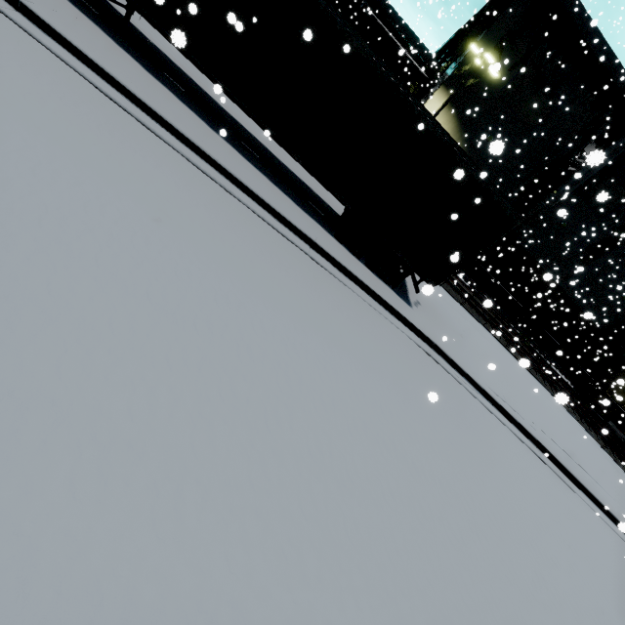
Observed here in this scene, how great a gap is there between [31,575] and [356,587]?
8.69 feet

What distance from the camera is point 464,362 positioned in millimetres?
9555

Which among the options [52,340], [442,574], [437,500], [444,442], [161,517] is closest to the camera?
[161,517]

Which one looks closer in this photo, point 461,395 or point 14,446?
point 14,446

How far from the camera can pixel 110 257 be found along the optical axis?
3623 mm

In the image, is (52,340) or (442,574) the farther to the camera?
(442,574)

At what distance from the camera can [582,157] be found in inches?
945

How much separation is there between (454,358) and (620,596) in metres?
5.99

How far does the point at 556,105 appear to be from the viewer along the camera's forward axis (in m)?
22.7

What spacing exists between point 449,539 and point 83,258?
586cm

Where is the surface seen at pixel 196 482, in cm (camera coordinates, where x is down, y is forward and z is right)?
(146, 268, -99)

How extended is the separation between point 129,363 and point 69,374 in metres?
0.47

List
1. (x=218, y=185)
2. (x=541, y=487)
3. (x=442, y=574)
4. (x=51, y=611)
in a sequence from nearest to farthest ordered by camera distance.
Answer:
(x=51, y=611)
(x=442, y=574)
(x=218, y=185)
(x=541, y=487)

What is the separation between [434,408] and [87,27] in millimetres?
11374

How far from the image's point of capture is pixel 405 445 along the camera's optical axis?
513 centimetres

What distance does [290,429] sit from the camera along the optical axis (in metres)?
3.74

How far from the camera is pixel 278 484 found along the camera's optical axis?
3174 mm

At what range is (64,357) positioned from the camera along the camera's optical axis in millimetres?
2625

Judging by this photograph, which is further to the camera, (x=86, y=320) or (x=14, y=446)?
(x=86, y=320)

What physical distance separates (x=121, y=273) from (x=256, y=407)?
2.18m

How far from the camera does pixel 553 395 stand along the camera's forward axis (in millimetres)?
17922

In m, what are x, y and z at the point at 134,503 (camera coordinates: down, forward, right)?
(1.41, 2.31, -1.32)

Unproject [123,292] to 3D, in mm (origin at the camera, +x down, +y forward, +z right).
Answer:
(-219, 3426, -2072)
